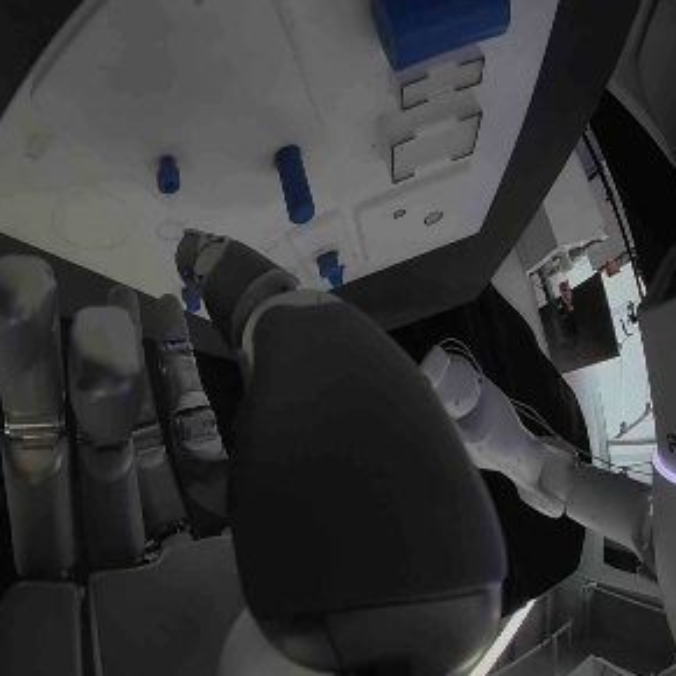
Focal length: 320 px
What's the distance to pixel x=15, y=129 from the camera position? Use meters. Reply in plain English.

From the viewpoint of this photo, pixel x=15, y=129 is 0.087 meters away.

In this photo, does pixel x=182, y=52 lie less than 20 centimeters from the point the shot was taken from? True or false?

True.

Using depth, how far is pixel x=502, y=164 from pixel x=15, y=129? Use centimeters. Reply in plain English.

The vector from pixel x=502, y=164 to pixel x=15, y=129 has a length of 38.0 centimeters.

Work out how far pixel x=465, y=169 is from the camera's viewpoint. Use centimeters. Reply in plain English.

The distance from the camera to pixel x=465, y=169 is 26.8 centimeters.

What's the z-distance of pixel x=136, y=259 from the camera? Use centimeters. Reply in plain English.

The camera sees pixel x=136, y=259 at a depth of 22.9 centimeters.

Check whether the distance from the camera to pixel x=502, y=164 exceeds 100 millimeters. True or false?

True.

